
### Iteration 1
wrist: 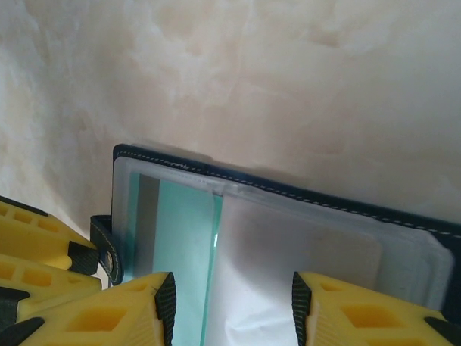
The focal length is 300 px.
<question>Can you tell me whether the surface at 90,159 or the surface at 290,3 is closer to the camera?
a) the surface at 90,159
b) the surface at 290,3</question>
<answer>b</answer>
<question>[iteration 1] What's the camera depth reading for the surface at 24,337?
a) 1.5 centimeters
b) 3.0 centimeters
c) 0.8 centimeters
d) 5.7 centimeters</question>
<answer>d</answer>
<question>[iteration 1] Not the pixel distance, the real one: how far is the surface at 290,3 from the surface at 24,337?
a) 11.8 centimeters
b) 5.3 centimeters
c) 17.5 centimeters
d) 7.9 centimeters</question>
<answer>a</answer>

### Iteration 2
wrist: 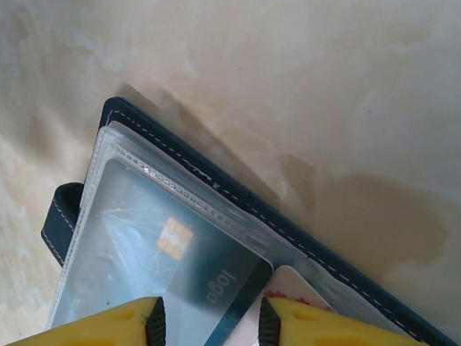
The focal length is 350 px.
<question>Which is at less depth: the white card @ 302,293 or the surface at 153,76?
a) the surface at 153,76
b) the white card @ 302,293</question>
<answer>b</answer>
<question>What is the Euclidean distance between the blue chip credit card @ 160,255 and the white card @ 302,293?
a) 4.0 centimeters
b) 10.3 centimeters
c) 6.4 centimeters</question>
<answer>a</answer>
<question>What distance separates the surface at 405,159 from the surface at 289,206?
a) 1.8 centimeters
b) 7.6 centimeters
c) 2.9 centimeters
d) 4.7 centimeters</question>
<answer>c</answer>
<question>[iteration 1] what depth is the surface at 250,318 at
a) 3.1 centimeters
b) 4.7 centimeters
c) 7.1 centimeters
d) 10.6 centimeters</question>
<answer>d</answer>
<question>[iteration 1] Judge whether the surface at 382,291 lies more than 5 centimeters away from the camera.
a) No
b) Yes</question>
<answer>b</answer>
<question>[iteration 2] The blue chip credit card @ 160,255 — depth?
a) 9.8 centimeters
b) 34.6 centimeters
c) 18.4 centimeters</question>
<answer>a</answer>
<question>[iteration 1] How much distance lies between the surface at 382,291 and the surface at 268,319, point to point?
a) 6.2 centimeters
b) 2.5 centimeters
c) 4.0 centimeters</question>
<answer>c</answer>
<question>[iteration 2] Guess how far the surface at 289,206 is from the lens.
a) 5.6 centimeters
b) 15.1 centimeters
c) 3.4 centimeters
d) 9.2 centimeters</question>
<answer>d</answer>
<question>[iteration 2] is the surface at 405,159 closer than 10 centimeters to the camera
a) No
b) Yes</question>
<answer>b</answer>
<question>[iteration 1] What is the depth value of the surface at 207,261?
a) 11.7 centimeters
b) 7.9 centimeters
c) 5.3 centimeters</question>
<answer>a</answer>
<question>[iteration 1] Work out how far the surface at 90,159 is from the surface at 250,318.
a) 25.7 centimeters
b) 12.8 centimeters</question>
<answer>b</answer>
